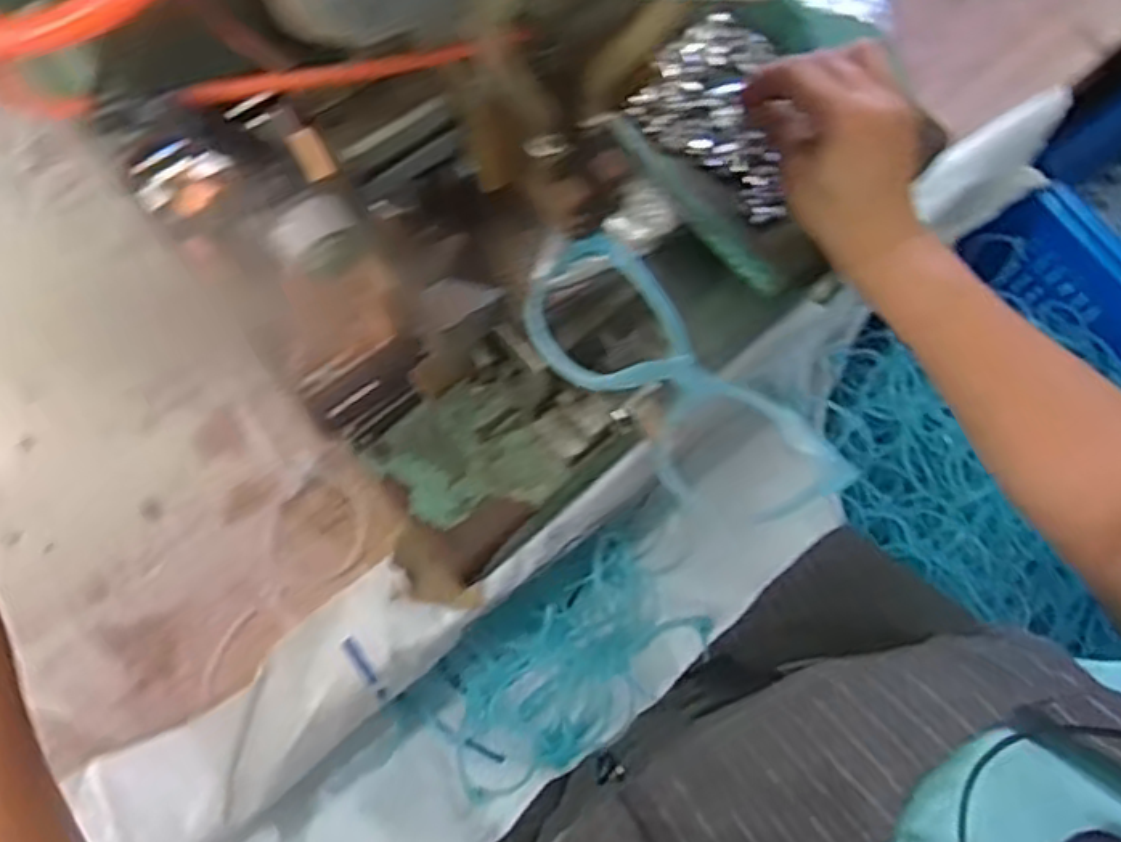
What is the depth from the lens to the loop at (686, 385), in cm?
35.8
